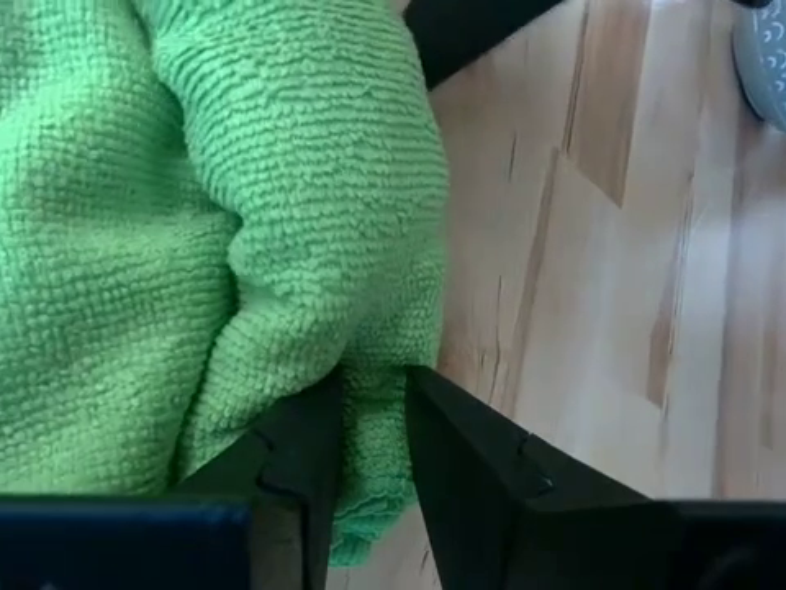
hand lateral shift for the green towel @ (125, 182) = left by 4.7 centimeters
